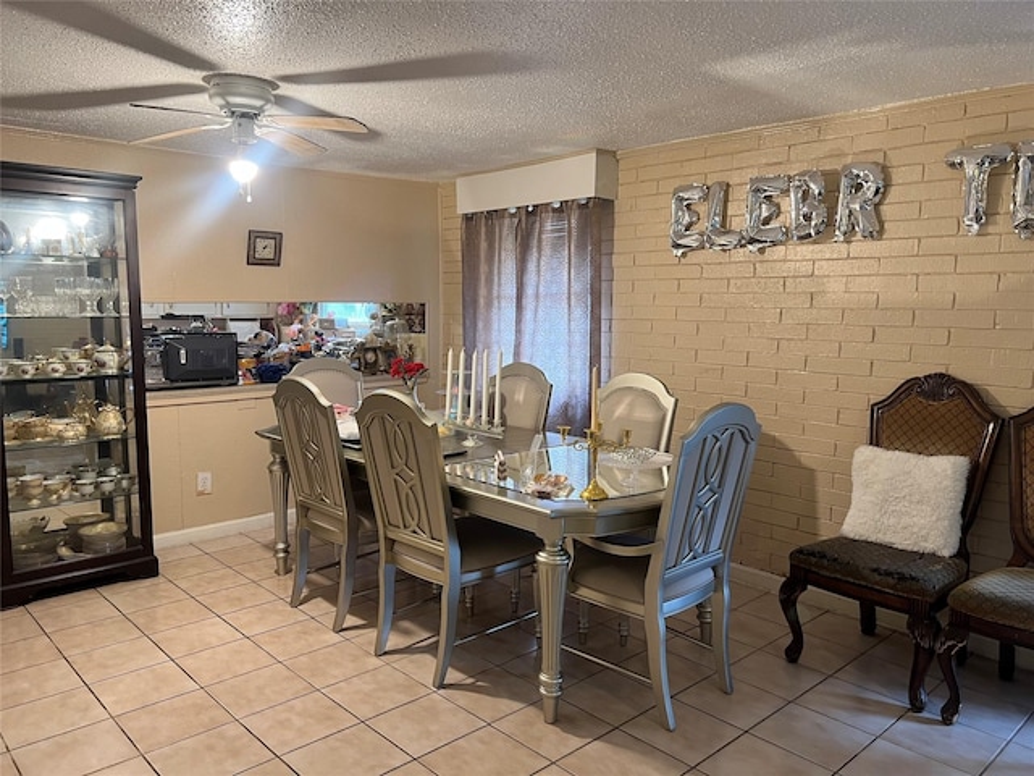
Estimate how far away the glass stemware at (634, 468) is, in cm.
308.2
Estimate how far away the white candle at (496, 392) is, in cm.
357.3
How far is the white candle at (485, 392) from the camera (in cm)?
359.8
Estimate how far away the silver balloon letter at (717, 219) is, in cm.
382.6
